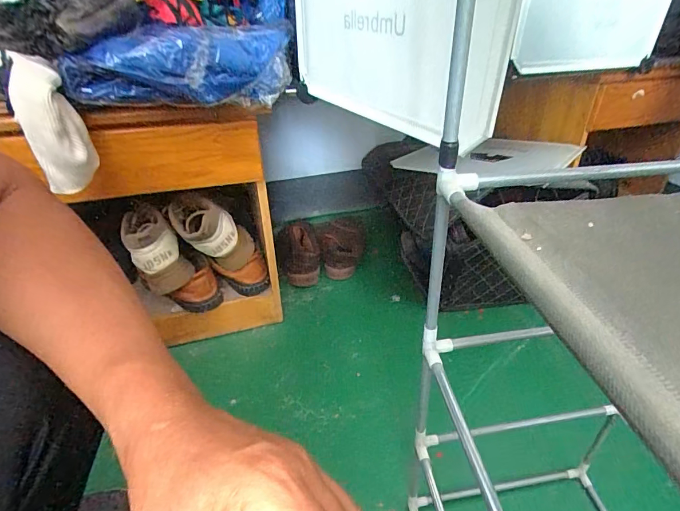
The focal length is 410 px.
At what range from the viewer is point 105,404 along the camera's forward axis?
245 mm

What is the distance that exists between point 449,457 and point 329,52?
31.80 inches

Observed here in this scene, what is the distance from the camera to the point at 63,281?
0.928 ft

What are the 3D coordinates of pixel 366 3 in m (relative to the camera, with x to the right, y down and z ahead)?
(0.038, -0.346, 0.568)

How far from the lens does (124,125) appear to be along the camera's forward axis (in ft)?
2.045

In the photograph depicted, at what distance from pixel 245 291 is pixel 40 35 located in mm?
522

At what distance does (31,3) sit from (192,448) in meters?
0.515

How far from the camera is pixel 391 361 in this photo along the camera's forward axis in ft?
2.690

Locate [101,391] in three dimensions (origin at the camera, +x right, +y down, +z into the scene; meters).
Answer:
(-0.139, 0.080, 0.247)

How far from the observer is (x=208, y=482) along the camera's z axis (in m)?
0.204

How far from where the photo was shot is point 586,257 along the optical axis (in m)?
0.213

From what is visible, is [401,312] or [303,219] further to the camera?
[303,219]

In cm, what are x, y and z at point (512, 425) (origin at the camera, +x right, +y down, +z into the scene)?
(21.3, 21.0, 48.7)

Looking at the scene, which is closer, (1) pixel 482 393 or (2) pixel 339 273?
(1) pixel 482 393

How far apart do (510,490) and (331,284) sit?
0.605 meters

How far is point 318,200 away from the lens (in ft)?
4.236

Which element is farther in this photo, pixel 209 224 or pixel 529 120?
pixel 529 120

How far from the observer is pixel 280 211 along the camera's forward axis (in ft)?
4.331

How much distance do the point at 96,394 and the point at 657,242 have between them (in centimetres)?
34.2

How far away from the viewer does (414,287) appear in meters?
0.991

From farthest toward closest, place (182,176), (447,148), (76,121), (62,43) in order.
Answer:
1. (182,176)
2. (76,121)
3. (62,43)
4. (447,148)

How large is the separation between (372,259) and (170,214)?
19.16 inches

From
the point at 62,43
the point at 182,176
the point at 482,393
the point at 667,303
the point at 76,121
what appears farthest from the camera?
the point at 482,393
